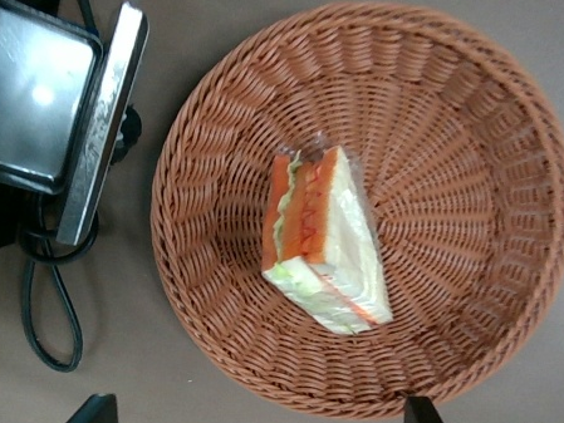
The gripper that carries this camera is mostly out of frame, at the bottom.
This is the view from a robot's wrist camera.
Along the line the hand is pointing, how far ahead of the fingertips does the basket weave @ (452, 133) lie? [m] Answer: 0.22 m.
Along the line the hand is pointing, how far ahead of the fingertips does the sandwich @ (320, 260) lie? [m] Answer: 0.10 m.
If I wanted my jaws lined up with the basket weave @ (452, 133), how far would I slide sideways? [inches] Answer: 5 in right or so.
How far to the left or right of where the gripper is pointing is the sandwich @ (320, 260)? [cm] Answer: 2 cm right.
